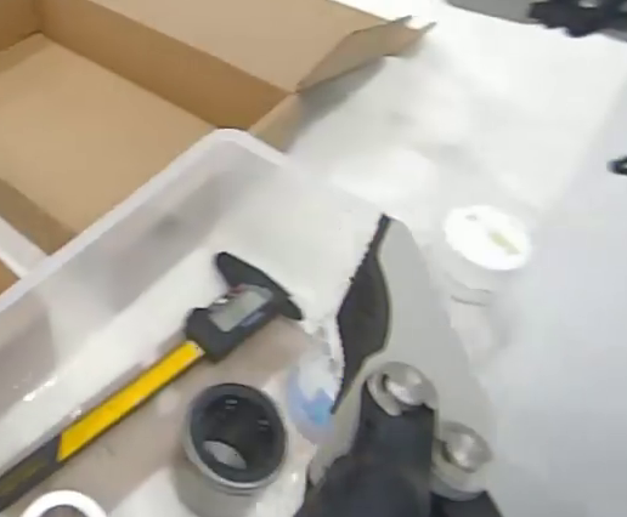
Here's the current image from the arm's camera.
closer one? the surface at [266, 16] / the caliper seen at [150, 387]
the caliper seen at [150, 387]

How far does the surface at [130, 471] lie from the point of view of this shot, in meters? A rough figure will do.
roughly 0.33 m

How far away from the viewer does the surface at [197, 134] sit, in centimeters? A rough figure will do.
roughly 51 cm

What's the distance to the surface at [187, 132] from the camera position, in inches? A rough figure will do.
roughly 20 in

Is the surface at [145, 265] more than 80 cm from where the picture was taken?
no

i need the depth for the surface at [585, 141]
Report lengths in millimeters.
roughly 602 mm

